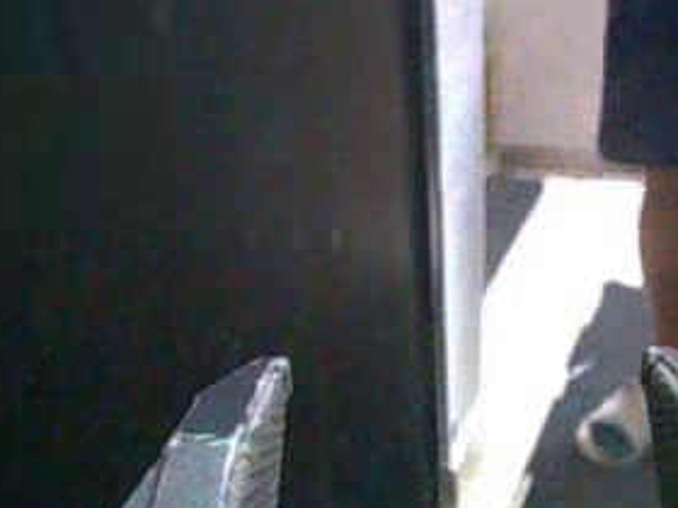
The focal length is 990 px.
Question: From this vantage point, how far off is the spot at pixel (x=83, y=47)? Give it in centimeters. Number only.
Answer: 20.5

Question: how far away is the spot at pixel (x=83, y=47) from the spot at pixel (x=180, y=443)
Give it in centimeters. Number only.
Answer: 13.6

Question: What depth does the camera see the spot at pixel (x=180, y=443) at? Give it in centimeters. Number only.
Answer: 8.8

Question: depth from camera for the spot at pixel (x=95, y=13)
Give it in centimeters. Number only.
Answer: 20.6

Question: How far off is the spot at pixel (x=32, y=88) from whoever took this picture? Give it in centimeters. Number only.
Answer: 19.2

Question: Can you tell how far the spot at pixel (x=487, y=494) is from the camera? Give it in centimeters. Number only.
Answer: 136.7

Question: Tell me the distance from the viewpoint to the spot at pixel (x=37, y=32). Give it in centimeters. Number only.
Answer: 19.1

